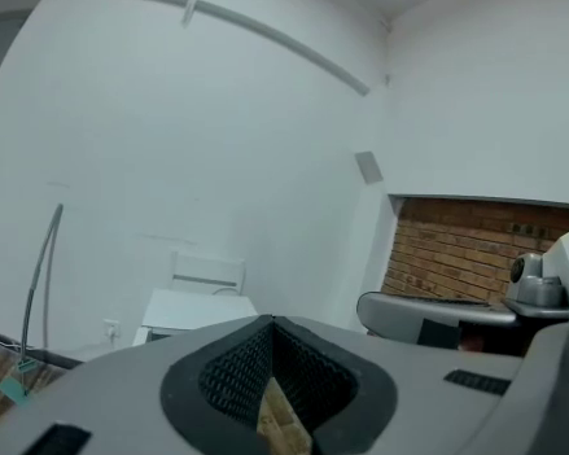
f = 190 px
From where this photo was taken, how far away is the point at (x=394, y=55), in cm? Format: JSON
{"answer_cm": 119.6}
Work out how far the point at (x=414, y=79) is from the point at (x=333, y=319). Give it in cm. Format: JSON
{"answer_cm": 182.8}
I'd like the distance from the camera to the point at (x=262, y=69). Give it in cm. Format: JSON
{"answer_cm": 86.4}
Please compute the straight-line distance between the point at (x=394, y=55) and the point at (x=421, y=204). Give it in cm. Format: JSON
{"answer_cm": 127.2}
